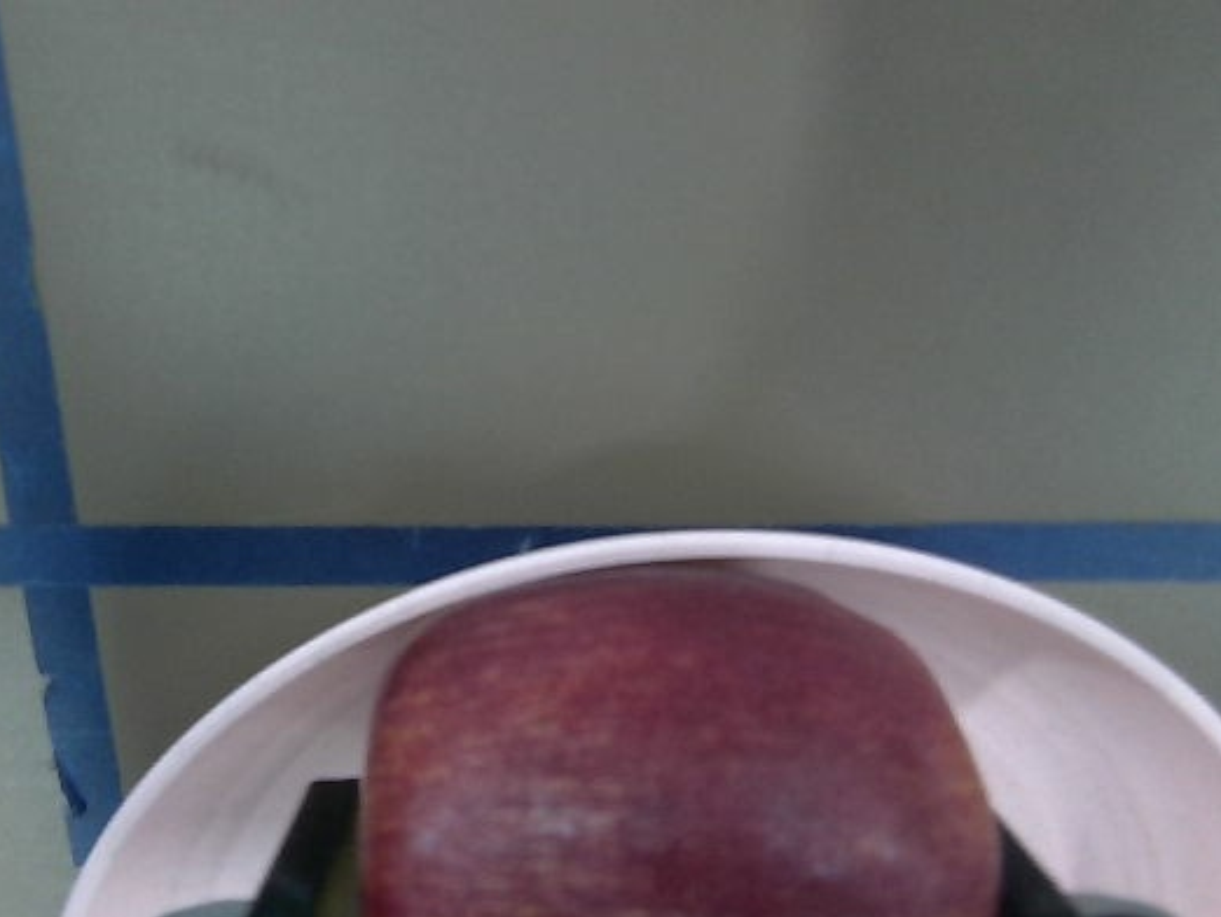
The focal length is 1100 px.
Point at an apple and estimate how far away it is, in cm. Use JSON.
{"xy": [681, 852], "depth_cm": 10.2}
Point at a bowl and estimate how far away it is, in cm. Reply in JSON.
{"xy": [1123, 782], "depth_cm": 16.5}
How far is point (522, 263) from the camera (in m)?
0.147
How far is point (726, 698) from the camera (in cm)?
10.7
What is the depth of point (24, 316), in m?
0.148
